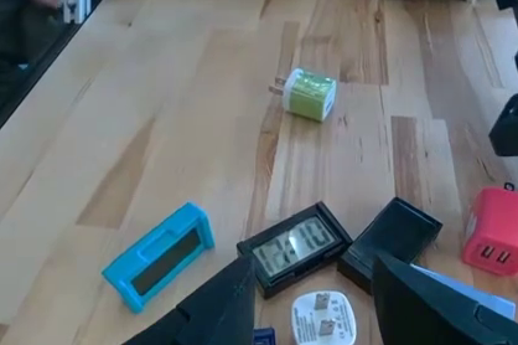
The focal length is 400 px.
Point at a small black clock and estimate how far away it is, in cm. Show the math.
Position in the image: (301, 245)
Endpoints: (281, 222), (309, 272)
Size in pixels = sqrt((309 - 281)^2 + (272 - 222)^2) = 57 px
Real size ≈ 3.6 cm
Distance = focal length * real size / size in pixels = 400 * 3.6 / 57 = 25.3 cm
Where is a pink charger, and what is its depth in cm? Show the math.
Position in the image: (322, 317)
Endpoints: (292, 334), (355, 328)
Size in pixels = sqrt((355 - 292)^2 + (334 - 328)^2) = 63 px
Real size ≈ 3.0 cm
Distance = focal length * real size / size in pixels = 400 * 3.0 / 63 = 19.0 cm
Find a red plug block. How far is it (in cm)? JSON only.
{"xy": [504, 212], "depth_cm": 23.3}
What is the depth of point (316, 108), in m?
0.316
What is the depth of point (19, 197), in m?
0.286
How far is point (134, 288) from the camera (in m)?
0.220
